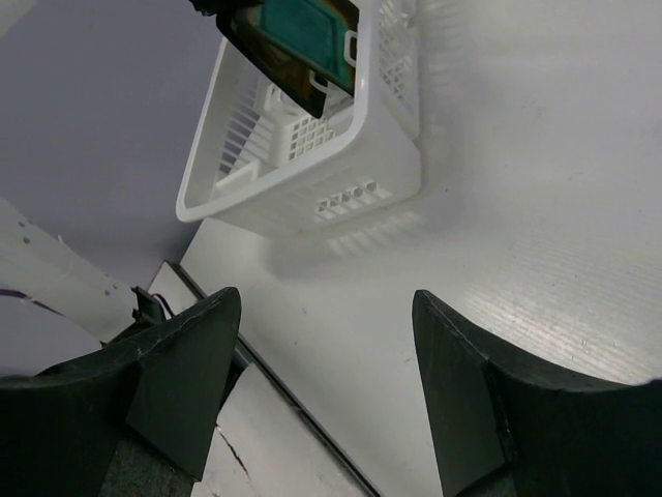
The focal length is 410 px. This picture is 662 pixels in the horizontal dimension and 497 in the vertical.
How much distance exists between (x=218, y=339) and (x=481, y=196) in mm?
335

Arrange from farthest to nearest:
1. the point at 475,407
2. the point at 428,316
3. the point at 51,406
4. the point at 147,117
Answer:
1. the point at 147,117
2. the point at 428,316
3. the point at 475,407
4. the point at 51,406

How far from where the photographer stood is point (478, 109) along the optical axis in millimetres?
441

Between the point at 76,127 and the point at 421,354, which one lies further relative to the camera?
the point at 76,127

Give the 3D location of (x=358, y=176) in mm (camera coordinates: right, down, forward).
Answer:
(17, -65, 382)

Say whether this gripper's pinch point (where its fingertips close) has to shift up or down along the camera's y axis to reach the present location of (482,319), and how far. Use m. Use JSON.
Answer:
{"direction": "down", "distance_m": 0.045}

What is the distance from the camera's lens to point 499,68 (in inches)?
17.45

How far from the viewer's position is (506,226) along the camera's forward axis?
1.207ft

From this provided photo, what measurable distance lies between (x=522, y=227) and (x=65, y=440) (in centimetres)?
36.3

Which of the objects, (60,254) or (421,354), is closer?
(421,354)

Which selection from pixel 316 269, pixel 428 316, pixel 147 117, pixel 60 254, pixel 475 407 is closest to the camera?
pixel 475 407

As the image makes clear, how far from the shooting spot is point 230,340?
0.134 m

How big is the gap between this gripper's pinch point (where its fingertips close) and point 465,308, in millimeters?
249

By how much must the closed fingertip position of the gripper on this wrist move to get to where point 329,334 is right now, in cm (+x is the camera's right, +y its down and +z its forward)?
(-0.6, 8.2, 31.3)

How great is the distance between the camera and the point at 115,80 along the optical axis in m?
0.676

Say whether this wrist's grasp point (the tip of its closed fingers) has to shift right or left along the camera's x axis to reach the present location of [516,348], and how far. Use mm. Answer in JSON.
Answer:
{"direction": "right", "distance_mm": 45}

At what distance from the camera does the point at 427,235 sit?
423mm

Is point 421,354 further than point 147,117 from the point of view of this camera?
No

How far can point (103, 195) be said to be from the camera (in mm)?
720

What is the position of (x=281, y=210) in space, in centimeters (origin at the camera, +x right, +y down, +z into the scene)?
(-6.6, -3.9, 45.8)

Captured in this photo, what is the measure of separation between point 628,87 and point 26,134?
79.1cm

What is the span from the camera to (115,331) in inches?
19.06

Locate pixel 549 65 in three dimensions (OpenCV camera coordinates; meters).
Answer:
(0.209, -0.179, 0.401)

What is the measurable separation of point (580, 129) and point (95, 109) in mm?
710

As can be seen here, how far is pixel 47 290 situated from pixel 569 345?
49.5 cm

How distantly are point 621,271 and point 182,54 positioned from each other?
0.747 m

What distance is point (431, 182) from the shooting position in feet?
1.465
